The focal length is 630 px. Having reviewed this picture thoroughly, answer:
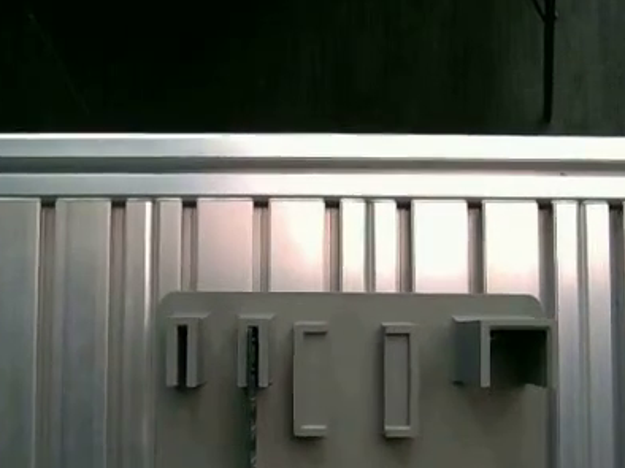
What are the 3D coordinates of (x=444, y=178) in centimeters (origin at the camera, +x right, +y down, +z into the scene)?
(7.4, -3.0, 36.1)

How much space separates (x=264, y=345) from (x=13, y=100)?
1.050 m

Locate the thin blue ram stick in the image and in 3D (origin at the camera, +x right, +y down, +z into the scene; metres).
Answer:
(254,457), at (-0.031, 0.119, 0.323)

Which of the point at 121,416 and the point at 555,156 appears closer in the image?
the point at 121,416

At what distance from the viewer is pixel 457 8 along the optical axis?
124.4cm

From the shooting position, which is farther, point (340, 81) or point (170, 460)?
point (340, 81)

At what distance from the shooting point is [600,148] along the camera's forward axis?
36.7cm

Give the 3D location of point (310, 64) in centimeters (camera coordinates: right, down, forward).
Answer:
(-0.6, -31.3, 120.8)

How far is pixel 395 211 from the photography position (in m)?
0.358

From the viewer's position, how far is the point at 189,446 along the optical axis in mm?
324

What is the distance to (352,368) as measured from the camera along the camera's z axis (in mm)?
334

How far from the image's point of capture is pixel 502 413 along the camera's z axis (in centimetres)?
33.6

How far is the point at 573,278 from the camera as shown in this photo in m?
0.356

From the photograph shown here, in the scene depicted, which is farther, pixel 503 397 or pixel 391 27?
pixel 391 27

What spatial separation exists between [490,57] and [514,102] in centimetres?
9.5

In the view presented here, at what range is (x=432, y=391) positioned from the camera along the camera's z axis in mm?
335

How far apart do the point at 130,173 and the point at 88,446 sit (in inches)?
6.01

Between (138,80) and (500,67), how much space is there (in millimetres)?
674
